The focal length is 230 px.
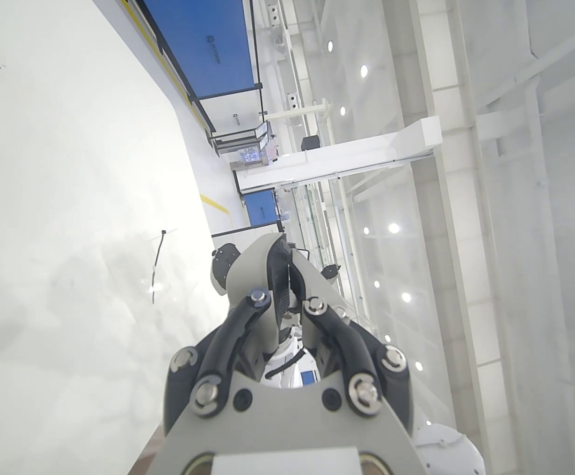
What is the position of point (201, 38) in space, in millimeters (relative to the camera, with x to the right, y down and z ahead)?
(-812, -1872, 2058)

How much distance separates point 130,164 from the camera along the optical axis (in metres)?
0.312

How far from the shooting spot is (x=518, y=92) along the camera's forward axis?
2311 millimetres

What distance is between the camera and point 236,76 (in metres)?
2.545

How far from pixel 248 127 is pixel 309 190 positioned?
2.208m

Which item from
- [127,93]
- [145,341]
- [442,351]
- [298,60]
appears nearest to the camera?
[145,341]

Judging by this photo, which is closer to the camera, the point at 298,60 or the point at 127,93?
the point at 127,93

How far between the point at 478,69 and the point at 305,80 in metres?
3.253

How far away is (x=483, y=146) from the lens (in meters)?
2.883

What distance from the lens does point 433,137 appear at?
3101mm

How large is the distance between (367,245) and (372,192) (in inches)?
47.42

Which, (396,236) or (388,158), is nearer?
(388,158)

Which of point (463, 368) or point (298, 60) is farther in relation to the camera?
point (298, 60)

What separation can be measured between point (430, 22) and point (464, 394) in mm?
5766

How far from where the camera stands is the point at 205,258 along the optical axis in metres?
0.501

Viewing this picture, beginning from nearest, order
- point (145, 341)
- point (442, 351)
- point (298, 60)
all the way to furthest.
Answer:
point (145, 341)
point (442, 351)
point (298, 60)

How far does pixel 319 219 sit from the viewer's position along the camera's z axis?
5.302m

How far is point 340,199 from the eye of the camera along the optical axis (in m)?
5.284

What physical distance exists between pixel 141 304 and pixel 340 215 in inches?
209.95

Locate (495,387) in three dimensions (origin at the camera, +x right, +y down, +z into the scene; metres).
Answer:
(2.995, 2.150, 2.806)

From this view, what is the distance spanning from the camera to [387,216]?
425.2cm

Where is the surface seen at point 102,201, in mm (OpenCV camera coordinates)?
(-210, -41, 238)

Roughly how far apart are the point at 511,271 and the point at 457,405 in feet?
8.282
